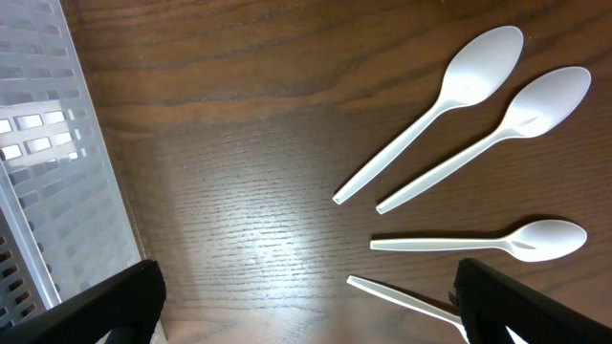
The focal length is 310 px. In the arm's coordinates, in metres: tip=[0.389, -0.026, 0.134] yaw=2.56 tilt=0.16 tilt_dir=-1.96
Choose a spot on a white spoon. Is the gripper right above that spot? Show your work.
White spoon: pixel (481, 66)
Spot straight below the gripper: (310, 165)
Error right in the image ≈ 0.112 m
Error up in the image ≈ 0.071 m
Image right, in the arm's axes = (cos(yaw), sin(yaw)) = (cos(2.56), sin(2.56)) = (-0.836, 0.549)
Image up, in the arm's axes = (-sin(yaw), cos(yaw)) = (-0.549, -0.836)
Move = error right × image right + error up × image up = 0.112 × (-0.836, 0.549) + 0.071 × (-0.549, -0.836) = (-0.133, 0.002) m
New position = tip + move = (0.389, -0.026) + (-0.133, 0.002) = (0.256, -0.024) m
Length of the move = √((-0.133)² + 0.002²) = 0.133 m
Lined up (within 0.02 m)? 0.133 ≥ 0.02, so no
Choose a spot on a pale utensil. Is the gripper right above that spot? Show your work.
Pale utensil: pixel (547, 239)
Spot straight below the gripper: (310, 165)
Error right in the image ≈ 0.186 m
Error up in the image ≈ -0.055 m
Image right, in the arm's axes = (cos(yaw), sin(yaw)) = (cos(2.56), sin(2.56)) = (-0.836, 0.549)
Image up, in the arm's axes = (-sin(yaw), cos(yaw)) = (-0.549, -0.836)
Move = error right × image right + error up × image up = 0.186 × (-0.836, 0.549) + (-0.055) × (-0.549, -0.836) = (-0.125, 0.148) m
New position = tip + move = (0.389, -0.026) + (-0.125, 0.148) = (0.264, 0.122) m
Length of the move = √((-0.125)² + 0.148²) = 0.194 m
Lined up (within 0.02 m)? 0.194 ≥ 0.02, so no
